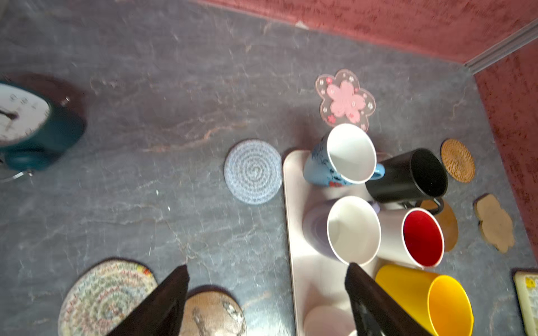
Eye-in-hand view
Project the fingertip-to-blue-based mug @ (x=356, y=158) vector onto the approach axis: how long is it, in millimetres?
The blue-based mug @ (x=356, y=158) is 211mm ahead.
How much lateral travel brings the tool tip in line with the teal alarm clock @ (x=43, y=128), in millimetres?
Roughly 264mm to the left for the teal alarm clock @ (x=43, y=128).
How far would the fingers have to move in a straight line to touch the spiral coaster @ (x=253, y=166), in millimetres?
Close to 245mm.
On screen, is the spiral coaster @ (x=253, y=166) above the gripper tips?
Yes.
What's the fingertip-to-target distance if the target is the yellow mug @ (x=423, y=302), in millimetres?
I estimate 287mm.
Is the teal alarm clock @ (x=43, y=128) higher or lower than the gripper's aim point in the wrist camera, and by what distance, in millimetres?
Shift 25mm up to line up.
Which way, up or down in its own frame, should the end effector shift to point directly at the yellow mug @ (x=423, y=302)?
In the gripper frame, the vertical direction toward the yellow mug @ (x=423, y=302) is down.
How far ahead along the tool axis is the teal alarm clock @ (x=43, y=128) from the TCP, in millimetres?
156mm more.
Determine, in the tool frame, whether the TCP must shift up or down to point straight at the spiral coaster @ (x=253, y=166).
In gripper coordinates, the vertical direction toward the spiral coaster @ (x=253, y=166) is down.
